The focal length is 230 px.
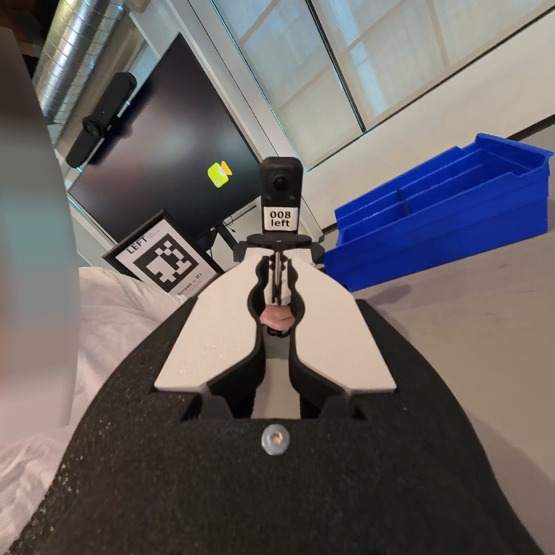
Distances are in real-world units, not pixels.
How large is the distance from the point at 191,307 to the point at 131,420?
1.58 inches

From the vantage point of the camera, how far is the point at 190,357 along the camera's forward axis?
0.070 metres

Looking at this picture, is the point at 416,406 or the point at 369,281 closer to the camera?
the point at 416,406

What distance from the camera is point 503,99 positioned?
199.2cm

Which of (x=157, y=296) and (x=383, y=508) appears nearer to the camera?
(x=383, y=508)

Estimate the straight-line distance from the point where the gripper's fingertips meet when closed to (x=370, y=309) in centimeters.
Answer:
6.8

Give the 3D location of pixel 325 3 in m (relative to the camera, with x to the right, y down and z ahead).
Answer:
(0.418, -2.366, 2.009)

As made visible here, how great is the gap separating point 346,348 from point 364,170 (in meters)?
2.900

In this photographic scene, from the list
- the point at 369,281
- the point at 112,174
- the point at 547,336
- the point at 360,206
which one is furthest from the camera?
the point at 112,174

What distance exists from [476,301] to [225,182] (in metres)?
1.694

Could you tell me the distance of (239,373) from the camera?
0.067 meters

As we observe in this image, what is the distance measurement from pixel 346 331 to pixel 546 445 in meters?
0.212

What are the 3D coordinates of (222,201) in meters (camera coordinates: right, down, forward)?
(-0.416, -0.579, 1.770)

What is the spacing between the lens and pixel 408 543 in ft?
0.121

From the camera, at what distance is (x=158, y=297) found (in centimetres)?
41.4

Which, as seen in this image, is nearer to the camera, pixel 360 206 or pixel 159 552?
pixel 159 552

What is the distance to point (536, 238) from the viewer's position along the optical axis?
0.982 ft

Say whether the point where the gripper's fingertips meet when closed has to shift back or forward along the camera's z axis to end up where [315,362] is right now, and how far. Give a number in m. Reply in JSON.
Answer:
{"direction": "back", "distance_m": 0.074}

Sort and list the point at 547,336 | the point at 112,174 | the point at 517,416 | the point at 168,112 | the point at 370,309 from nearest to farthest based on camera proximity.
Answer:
the point at 370,309, the point at 517,416, the point at 547,336, the point at 168,112, the point at 112,174

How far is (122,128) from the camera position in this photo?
1633 mm

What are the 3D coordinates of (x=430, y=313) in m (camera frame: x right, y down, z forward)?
(0.199, 0.046, 0.303)

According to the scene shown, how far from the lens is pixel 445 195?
463 mm

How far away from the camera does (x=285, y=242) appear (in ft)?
0.781

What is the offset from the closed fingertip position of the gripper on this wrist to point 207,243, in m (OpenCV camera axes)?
(-0.580, -0.270, 1.794)

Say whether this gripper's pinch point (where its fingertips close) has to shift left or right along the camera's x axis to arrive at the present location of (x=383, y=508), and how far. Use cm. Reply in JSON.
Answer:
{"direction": "right", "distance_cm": 1.9}

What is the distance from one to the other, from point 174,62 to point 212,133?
0.402 metres

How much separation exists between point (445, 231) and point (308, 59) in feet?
9.141
